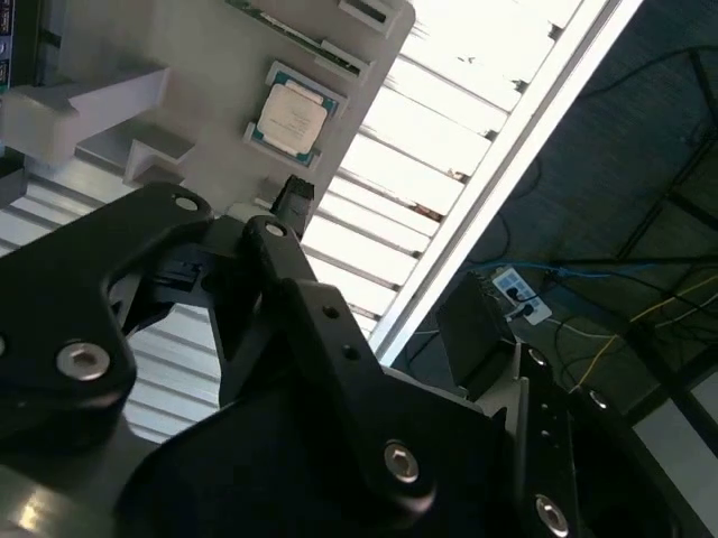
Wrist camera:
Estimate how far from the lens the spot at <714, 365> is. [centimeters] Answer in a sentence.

From the viewpoint of this photo, the spot at <714, 365> is 111.4 centimeters away.

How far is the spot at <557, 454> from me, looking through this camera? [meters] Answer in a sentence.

Seen from the camera, the spot at <557, 454> lies at a depth of 0.083 meters.

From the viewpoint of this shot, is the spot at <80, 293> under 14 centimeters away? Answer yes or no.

Yes.

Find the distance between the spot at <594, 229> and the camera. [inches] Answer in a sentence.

Measured from the camera, the spot at <594, 229> is 49.5 inches away.

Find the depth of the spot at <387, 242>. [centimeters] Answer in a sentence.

The camera sees the spot at <387, 242> at a depth of 39.8 centimeters.

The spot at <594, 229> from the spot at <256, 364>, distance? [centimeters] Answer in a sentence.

The direct distance between the spot at <594, 229> and the spot at <256, 364> works out to 136.0 centimeters.

